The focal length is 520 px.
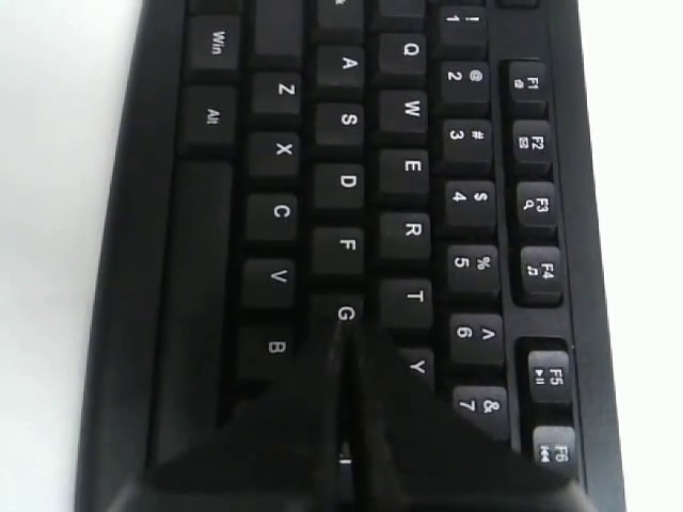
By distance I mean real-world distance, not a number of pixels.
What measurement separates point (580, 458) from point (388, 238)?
0.250 feet

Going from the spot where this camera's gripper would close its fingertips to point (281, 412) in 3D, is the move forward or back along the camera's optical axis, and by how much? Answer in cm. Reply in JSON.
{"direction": "back", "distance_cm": 4.4}

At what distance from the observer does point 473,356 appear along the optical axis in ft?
0.466

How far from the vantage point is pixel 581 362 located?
0.145 m

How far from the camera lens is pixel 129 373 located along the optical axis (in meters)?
0.143

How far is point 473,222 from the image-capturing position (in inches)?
5.91

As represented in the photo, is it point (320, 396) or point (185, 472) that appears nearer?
point (185, 472)

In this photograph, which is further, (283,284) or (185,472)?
(283,284)

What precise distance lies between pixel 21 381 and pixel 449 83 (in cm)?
15.4

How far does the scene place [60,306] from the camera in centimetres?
16.0

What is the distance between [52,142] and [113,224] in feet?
0.131

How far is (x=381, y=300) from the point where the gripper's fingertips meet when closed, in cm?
3.1

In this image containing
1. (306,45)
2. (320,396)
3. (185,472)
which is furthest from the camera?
(306,45)

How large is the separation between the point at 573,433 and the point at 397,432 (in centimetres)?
9.2

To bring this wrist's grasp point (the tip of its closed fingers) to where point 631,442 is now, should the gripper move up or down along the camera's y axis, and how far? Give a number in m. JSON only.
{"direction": "down", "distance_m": 0.030}

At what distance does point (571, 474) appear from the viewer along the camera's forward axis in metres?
0.137

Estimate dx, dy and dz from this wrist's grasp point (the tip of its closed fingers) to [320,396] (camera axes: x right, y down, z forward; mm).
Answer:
(-5, -9, -39)

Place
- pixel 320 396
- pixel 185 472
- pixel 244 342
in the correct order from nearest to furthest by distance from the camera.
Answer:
pixel 185 472 → pixel 320 396 → pixel 244 342

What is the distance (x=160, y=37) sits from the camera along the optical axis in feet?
0.543

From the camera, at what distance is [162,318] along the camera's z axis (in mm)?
145

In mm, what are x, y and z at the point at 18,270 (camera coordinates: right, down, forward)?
(-98, 11, 161)

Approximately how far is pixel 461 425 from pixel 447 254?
0.081m

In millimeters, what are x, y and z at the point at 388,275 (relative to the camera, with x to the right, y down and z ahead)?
(14, 12, 148)

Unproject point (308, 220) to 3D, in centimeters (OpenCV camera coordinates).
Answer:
(-0.9, -0.4, 15.1)

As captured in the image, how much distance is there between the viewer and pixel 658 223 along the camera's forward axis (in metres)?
0.178
